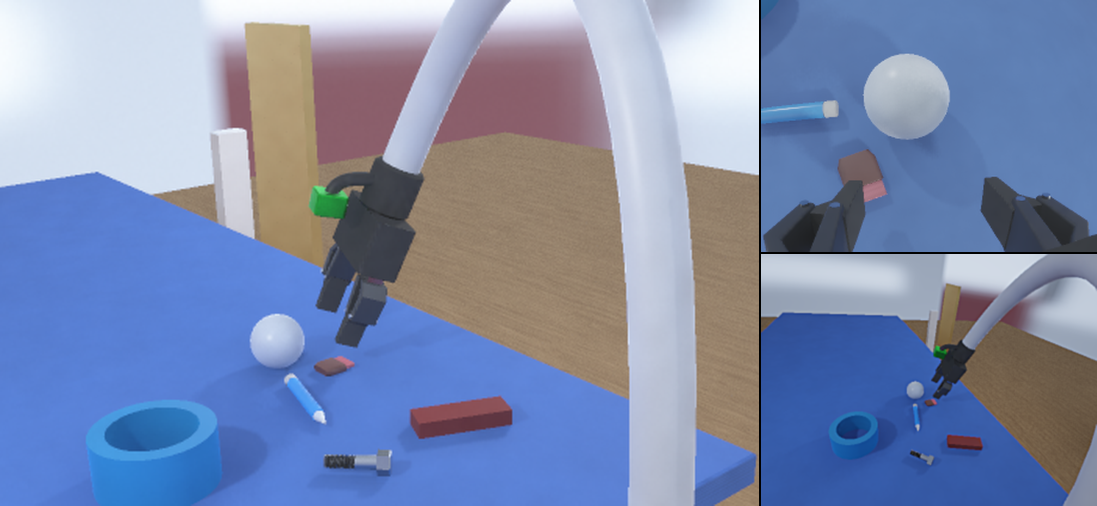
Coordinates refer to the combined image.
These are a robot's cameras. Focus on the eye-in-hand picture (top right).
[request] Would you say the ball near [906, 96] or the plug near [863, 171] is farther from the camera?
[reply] The plug
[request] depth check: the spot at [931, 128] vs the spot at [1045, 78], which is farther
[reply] The spot at [1045, 78]
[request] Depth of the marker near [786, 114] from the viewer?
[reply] About 0.138 m
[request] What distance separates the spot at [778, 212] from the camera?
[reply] About 0.128 m
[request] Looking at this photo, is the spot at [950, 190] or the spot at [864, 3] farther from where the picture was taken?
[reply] The spot at [864, 3]
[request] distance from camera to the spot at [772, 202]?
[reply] About 0.129 m
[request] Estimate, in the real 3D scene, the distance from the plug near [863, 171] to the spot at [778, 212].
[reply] About 0.078 m
